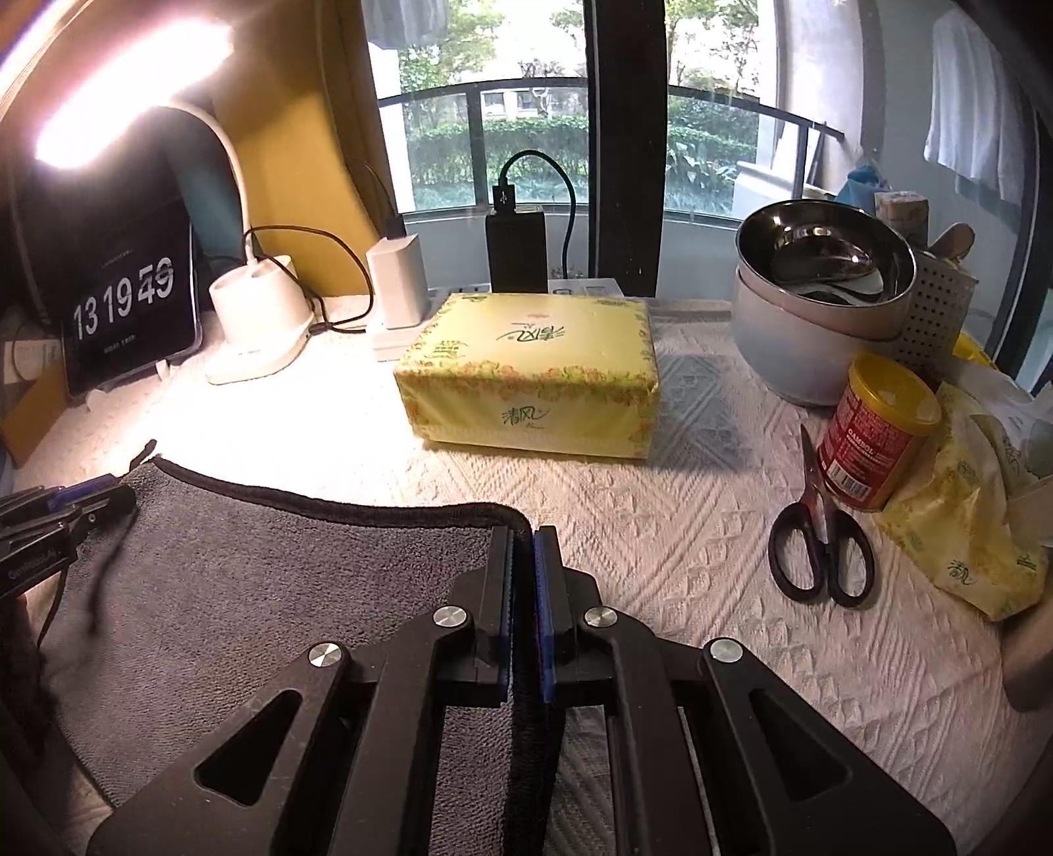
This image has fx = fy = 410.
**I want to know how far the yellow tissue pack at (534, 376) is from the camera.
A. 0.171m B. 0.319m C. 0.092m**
A

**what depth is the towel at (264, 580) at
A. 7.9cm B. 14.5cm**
B

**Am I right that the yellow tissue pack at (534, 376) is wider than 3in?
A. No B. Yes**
B

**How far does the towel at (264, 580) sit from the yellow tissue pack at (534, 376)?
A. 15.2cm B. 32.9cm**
A

